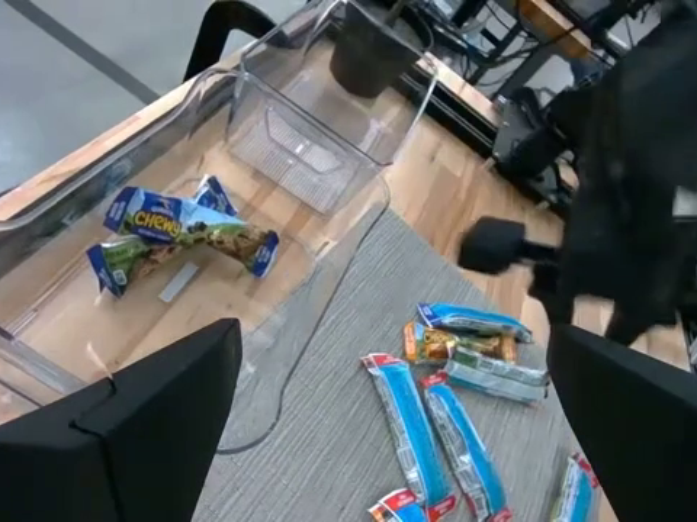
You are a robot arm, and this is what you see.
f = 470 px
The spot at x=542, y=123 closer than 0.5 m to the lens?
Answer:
no
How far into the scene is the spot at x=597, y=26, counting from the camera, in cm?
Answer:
156.2 cm
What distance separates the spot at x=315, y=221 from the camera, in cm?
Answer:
47.7 cm
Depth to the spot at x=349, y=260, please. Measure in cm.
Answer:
47.1 cm
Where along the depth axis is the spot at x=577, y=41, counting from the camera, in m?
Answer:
1.536 m
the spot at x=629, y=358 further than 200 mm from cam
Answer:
no
